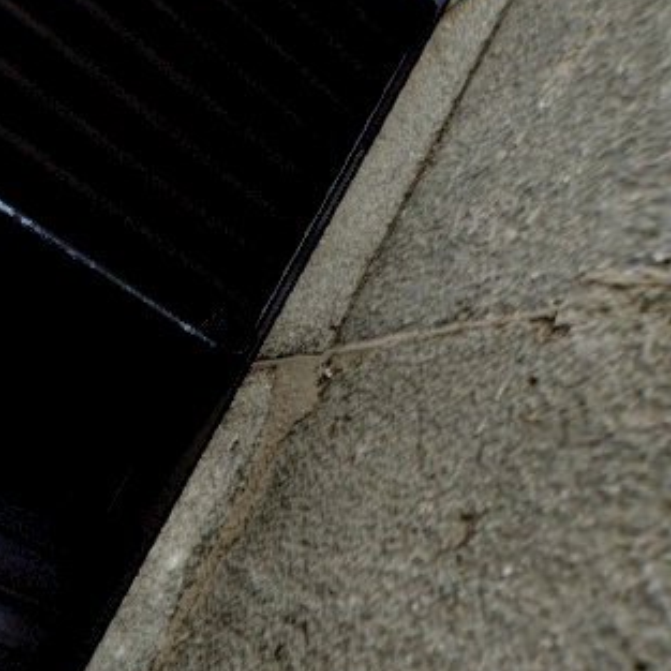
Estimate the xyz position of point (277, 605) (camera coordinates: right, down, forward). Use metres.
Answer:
(-0.34, 1.56, 3.75)

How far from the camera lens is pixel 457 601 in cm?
275

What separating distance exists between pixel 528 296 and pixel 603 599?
5.70ft

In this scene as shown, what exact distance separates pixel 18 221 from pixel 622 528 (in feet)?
17.5

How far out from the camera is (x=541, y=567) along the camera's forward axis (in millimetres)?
2544

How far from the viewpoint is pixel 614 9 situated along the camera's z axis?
4825 mm

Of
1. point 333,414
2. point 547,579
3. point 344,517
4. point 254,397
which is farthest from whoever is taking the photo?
point 254,397

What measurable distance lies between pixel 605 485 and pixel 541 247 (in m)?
1.62

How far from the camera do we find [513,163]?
4.67 metres

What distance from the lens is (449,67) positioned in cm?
690

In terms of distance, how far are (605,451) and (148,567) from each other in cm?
433

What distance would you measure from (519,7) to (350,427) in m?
4.04

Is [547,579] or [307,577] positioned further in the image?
[307,577]

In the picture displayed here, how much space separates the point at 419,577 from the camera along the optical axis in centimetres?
300

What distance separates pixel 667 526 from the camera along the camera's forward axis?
2.27 metres

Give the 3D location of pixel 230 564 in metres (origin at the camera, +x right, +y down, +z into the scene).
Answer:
(-0.73, 1.59, 4.50)

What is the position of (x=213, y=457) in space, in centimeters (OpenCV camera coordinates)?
(-111, 112, 598)

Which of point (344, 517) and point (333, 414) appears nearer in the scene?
point (344, 517)

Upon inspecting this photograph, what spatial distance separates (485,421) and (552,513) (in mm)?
715

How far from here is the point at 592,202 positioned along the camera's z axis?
12.2 feet

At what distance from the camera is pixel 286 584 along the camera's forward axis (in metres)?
3.81

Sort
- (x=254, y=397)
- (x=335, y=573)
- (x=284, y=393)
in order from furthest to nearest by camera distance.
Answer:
1. (x=254, y=397)
2. (x=284, y=393)
3. (x=335, y=573)

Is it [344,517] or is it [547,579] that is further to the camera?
[344,517]
